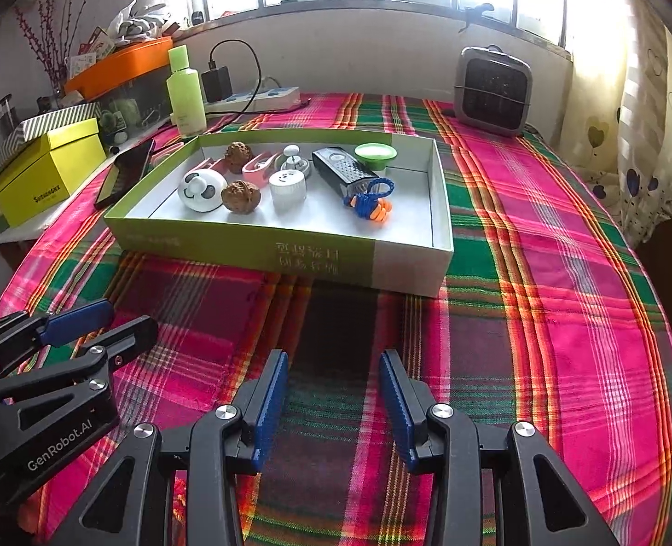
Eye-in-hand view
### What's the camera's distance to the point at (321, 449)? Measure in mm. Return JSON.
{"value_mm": 101}

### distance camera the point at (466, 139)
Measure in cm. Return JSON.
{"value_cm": 31.5}

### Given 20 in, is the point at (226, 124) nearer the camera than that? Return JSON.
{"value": true}

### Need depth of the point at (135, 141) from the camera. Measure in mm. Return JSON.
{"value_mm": 427}

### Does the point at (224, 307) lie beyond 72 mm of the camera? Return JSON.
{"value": true}

